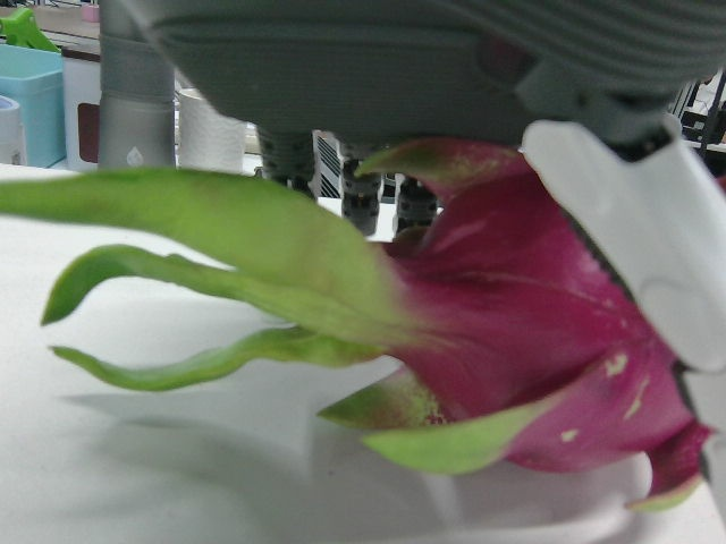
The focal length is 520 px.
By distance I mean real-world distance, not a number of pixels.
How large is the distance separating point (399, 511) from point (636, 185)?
11.9cm

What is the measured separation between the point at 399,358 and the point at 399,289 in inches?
1.01

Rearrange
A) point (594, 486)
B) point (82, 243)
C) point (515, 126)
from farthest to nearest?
point (82, 243)
point (594, 486)
point (515, 126)

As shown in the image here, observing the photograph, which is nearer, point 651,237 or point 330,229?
point 651,237

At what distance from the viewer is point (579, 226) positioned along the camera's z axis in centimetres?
8.5

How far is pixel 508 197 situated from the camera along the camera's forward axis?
115mm

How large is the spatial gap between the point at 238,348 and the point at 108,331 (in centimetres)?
7.4

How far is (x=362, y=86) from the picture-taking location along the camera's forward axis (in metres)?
0.086

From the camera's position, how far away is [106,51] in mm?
501

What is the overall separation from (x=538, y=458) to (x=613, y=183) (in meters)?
0.090

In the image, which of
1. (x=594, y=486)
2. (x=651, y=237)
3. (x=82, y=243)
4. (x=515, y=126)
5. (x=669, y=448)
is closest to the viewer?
(x=651, y=237)

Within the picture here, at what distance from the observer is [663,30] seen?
0.206ft

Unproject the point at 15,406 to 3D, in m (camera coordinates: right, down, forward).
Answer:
(-0.109, 0.043, 0.163)

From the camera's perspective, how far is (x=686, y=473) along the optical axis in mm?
143

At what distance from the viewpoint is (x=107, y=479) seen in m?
0.145

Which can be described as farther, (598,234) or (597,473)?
(597,473)

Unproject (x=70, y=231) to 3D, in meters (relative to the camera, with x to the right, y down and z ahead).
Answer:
(-0.155, -0.020, 0.276)

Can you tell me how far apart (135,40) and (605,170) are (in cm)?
53.0

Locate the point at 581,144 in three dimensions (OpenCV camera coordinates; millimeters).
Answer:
(31, -18, 75)

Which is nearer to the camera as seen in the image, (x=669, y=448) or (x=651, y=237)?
(x=651, y=237)

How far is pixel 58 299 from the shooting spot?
15.3 centimetres

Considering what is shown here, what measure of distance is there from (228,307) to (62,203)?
13.9 cm

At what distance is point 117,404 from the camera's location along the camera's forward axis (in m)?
0.171
